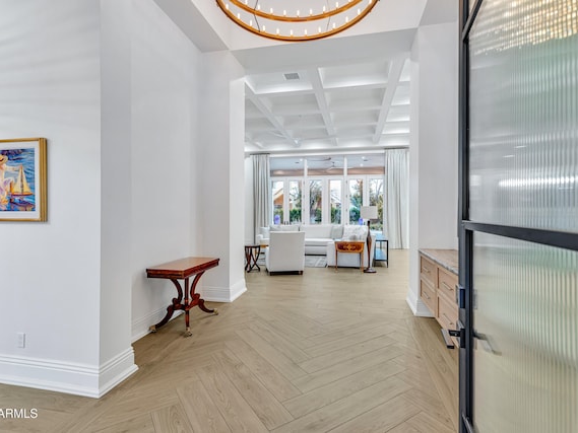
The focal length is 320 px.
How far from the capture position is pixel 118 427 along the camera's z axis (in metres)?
1.88

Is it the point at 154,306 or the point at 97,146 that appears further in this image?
the point at 154,306

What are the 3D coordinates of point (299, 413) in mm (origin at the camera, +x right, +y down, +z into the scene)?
(65, 1252, 2007)

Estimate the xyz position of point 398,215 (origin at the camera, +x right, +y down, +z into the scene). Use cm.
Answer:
(348, -3, 1002)

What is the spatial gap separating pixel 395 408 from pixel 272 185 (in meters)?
9.45

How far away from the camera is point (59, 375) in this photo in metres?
2.27

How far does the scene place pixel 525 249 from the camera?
2.31 ft

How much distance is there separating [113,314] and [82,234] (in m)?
0.63

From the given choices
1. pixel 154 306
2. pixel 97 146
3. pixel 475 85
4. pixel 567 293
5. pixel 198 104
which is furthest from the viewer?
pixel 198 104

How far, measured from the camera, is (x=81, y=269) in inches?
88.8

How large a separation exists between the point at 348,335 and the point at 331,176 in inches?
314

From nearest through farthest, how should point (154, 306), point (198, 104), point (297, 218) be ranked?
point (154, 306) < point (198, 104) < point (297, 218)

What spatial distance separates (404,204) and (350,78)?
5.55m

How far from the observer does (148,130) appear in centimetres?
341

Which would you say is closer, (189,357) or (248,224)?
(189,357)

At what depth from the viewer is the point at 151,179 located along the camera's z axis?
345 centimetres

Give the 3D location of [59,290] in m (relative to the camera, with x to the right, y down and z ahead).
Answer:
(-1.66, 0.54, 2.29)

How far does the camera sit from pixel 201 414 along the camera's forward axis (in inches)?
78.7

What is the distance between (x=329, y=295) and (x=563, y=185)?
4345 mm

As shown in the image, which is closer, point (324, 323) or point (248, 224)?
point (324, 323)

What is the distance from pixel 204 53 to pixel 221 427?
4510mm

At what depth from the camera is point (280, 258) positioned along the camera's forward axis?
615 centimetres

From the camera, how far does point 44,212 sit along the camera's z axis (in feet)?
7.52
